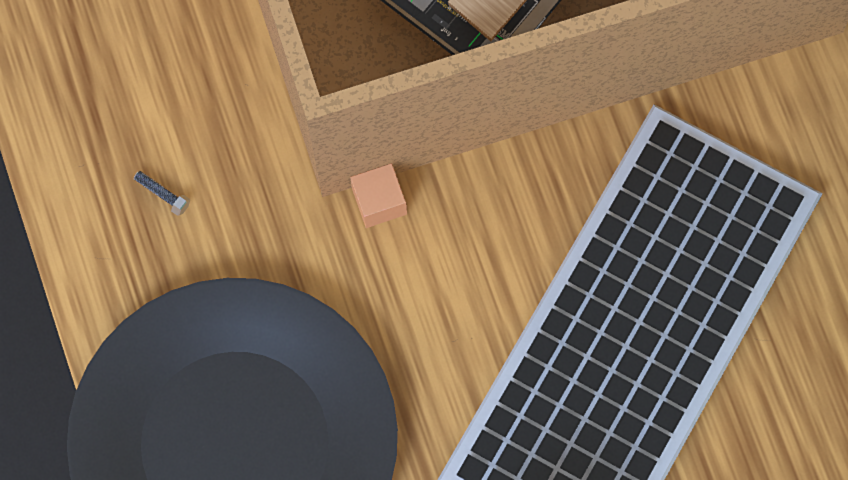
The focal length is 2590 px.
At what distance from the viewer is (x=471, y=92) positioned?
5.467 feet

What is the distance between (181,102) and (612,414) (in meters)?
0.37

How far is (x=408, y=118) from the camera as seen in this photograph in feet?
5.50

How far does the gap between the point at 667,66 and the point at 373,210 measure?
0.22 meters

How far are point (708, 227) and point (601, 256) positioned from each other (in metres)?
0.07

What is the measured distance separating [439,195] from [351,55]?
0.12 meters

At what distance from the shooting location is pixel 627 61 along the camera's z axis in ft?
5.61

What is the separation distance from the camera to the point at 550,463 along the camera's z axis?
171.3cm

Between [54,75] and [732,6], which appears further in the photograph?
[54,75]

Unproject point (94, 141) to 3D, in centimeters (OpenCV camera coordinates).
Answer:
(-22.8, -6.8, 179.3)

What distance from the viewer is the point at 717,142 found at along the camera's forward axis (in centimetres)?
177.0

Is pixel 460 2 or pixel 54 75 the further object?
pixel 54 75

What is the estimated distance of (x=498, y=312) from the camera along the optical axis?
5.759ft

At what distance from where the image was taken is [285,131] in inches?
70.55

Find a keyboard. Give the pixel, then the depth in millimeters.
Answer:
(639, 314), 1736 millimeters

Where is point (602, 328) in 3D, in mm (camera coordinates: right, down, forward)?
(120, 59, 1737)

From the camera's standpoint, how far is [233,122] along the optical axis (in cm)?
179.5
